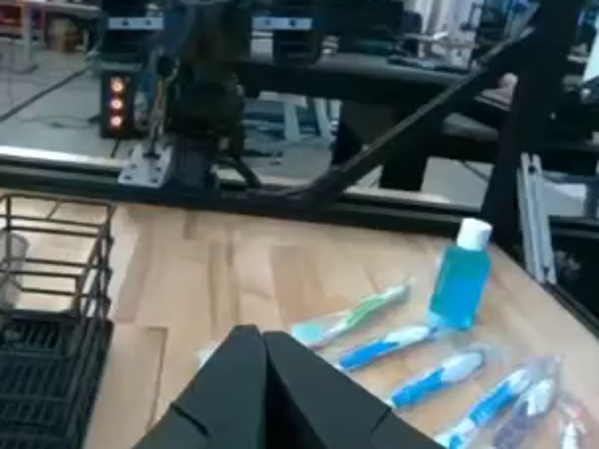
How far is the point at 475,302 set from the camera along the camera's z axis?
0.555m

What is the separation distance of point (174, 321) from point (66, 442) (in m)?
0.180

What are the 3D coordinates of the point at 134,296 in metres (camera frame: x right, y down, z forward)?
(-0.138, 0.060, 0.519)

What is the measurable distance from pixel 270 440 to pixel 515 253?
0.715 meters

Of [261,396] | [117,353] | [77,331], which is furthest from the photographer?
[117,353]

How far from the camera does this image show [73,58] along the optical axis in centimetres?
430.6

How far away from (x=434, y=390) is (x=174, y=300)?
21.5 cm

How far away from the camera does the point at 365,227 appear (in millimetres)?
772

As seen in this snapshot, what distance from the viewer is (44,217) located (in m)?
0.655

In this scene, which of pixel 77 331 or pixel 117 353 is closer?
pixel 77 331

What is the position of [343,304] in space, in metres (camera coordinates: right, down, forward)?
(0.036, 0.070, 0.570)

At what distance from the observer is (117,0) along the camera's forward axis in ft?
1.768

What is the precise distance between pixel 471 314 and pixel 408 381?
0.389 ft

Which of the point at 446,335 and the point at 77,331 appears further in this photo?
the point at 446,335

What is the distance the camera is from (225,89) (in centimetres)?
70.3

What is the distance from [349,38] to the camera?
1266 millimetres

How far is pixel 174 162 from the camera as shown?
744 millimetres

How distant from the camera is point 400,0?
1189 millimetres

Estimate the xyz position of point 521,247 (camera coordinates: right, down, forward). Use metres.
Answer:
(0.244, 0.026, 0.762)

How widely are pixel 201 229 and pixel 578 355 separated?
1.220ft

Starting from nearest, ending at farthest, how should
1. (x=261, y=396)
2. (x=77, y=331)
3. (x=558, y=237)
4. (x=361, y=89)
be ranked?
(x=261, y=396) → (x=77, y=331) → (x=558, y=237) → (x=361, y=89)

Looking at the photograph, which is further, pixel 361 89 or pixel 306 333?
pixel 361 89

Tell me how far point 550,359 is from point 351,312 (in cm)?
15.3
